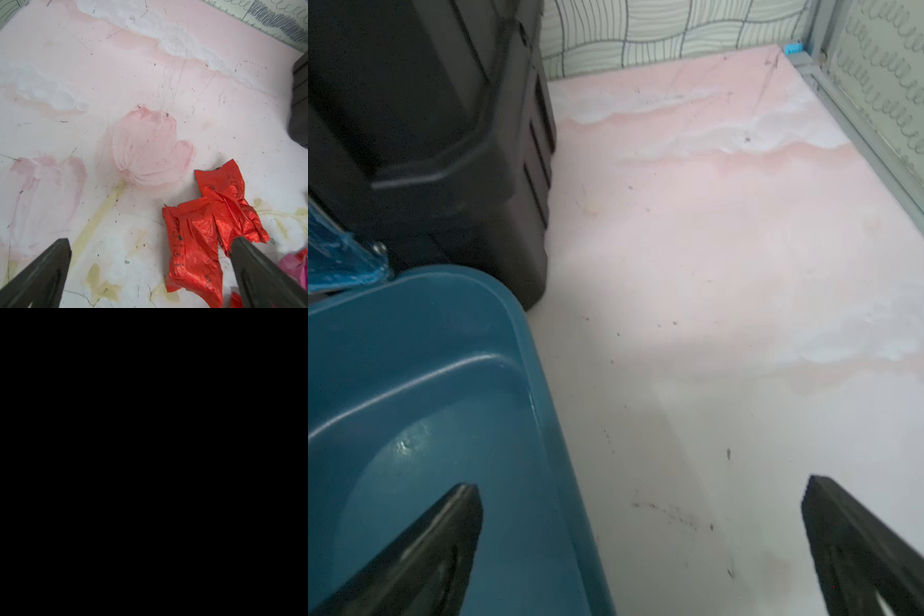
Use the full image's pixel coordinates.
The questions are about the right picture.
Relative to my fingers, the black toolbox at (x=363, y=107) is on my left.
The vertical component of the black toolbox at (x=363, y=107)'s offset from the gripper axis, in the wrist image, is 9.0 cm up.
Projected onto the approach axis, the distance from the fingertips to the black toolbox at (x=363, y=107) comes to 5.5 cm.
